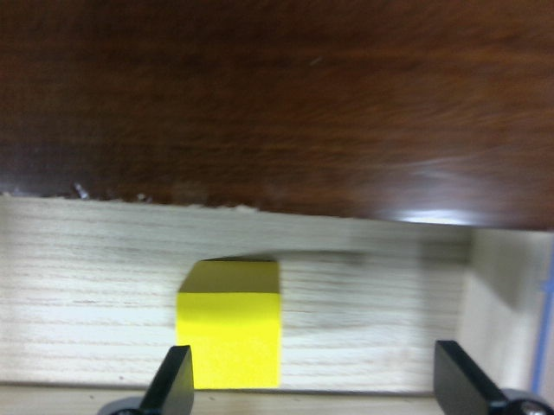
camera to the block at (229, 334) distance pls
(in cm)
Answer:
18.9
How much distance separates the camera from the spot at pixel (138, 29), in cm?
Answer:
13.3
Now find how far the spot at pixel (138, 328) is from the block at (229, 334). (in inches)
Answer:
3.2
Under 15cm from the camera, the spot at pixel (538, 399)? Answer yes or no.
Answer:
Yes.
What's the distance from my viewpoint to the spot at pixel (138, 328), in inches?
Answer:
9.5
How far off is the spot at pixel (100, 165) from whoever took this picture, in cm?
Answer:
13.8
